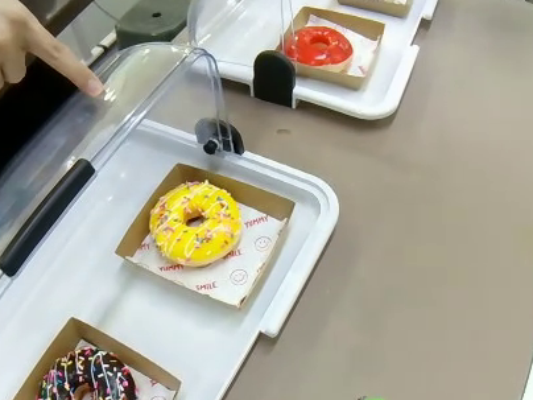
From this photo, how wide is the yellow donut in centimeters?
9.0

